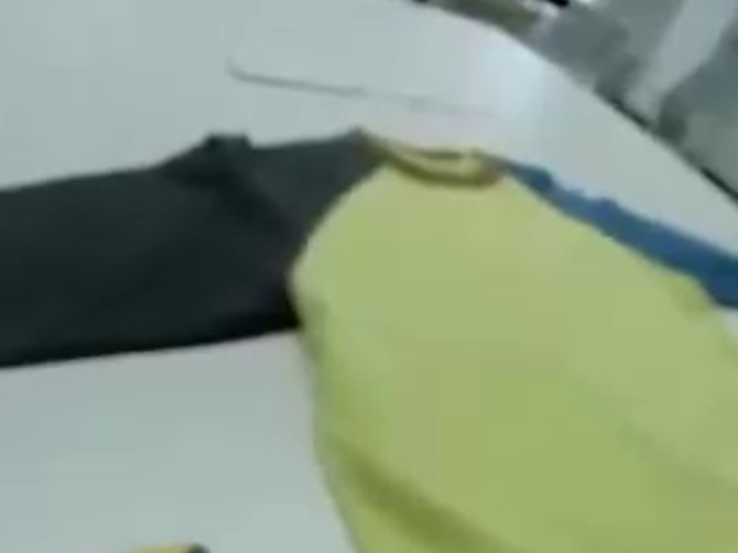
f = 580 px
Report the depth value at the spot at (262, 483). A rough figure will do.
19 centimetres
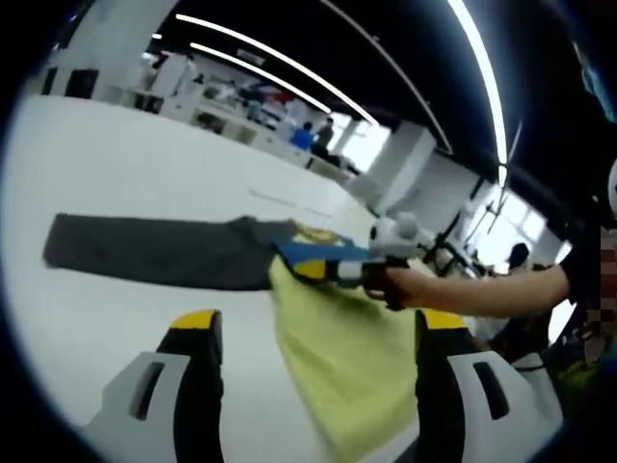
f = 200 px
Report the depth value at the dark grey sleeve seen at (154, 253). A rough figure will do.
18 centimetres
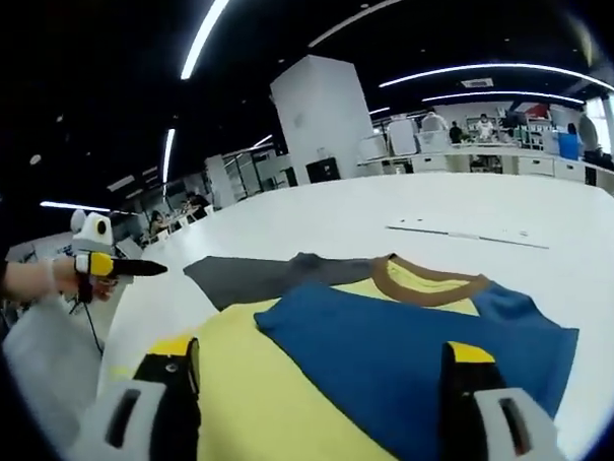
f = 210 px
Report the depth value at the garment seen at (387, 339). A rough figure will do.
15 centimetres
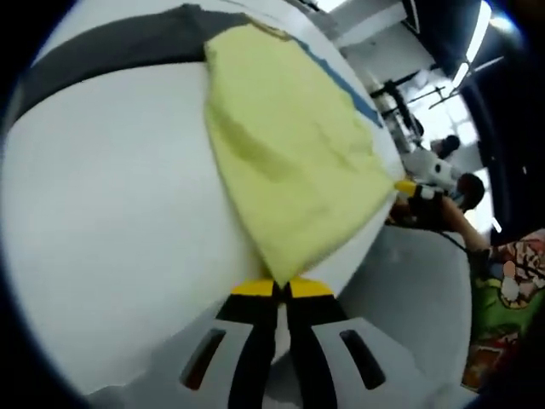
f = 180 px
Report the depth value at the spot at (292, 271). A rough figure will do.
12 centimetres
